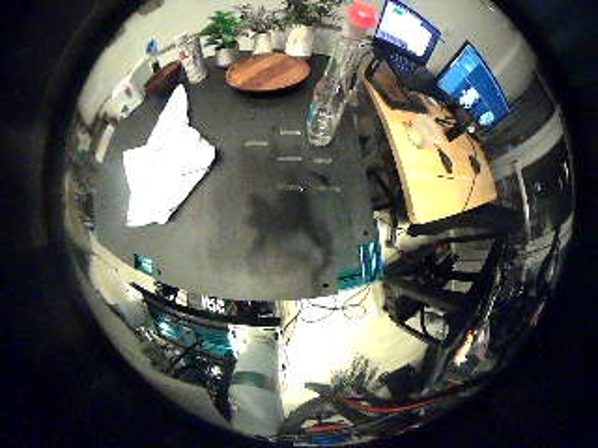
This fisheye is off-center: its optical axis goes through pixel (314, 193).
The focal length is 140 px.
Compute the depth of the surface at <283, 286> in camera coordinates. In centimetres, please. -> 21.6 cm or so.
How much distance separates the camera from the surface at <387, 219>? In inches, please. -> Looks like 45.1 in.
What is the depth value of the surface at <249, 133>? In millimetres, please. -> Around 293 mm.
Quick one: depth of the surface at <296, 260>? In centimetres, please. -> 23.6 cm.
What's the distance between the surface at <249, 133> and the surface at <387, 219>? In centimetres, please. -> Best guess: 121.6 cm.
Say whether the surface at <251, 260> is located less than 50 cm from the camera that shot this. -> yes
